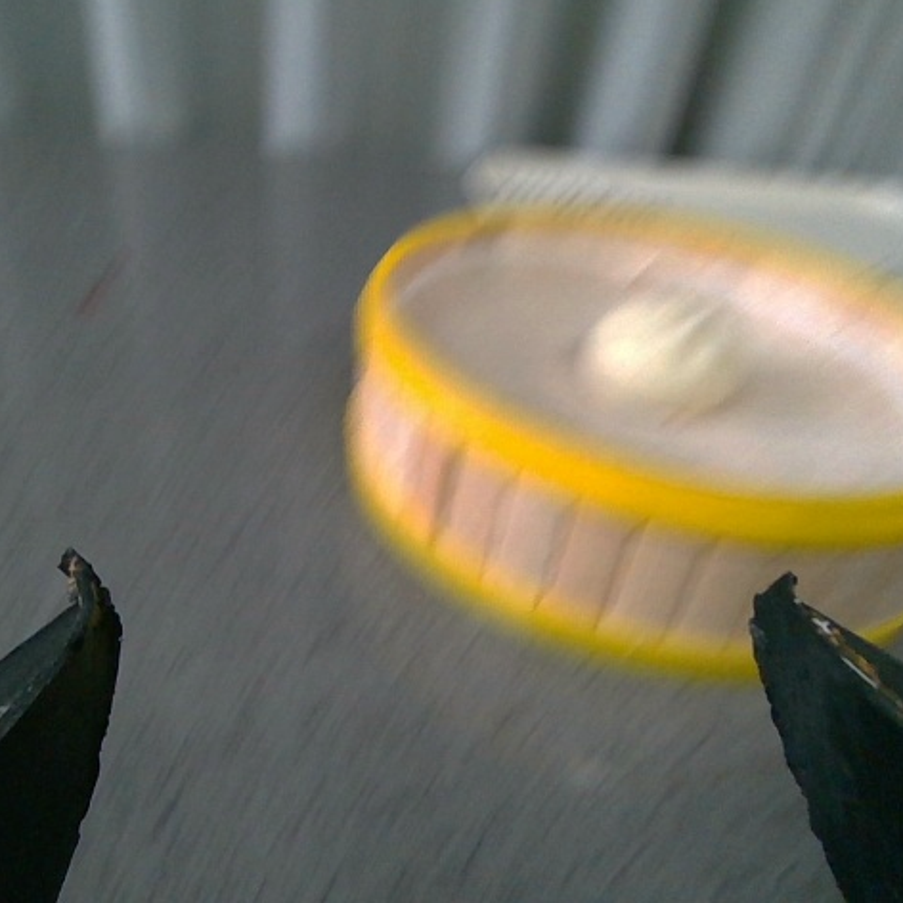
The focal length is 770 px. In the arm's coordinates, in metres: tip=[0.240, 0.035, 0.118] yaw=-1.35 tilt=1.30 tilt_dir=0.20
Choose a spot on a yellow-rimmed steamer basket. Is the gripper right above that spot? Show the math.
Yellow-rimmed steamer basket: pixel (620, 528)
Going straight down, the gripper lands at: (350, 866)
Error right in the image ≈ 0.064 m
Error up in the image ≈ 0.068 m
Image right, in the arm's axes = (cos(yaw), sin(yaw)) = (cos(-1.35), sin(-1.35)) = (0.219, -0.976)
Image up, in the arm's axes = (-sin(yaw), cos(yaw)) = (0.976, 0.219)
Move = error right · image right + error up · image up = 0.064 · (0.219, -0.976) + 0.068 · (0.976, 0.219) = (0.080, -0.048) m
New position = tip + move = (0.240, 0.035) + (0.080, -0.048) = (0.320, -0.013) m
Length of the move = √(0.080² + (-0.048)²) = 0.093 m
Lined up (within 0.02 m)? 0.093 ≥ 0.02, so no
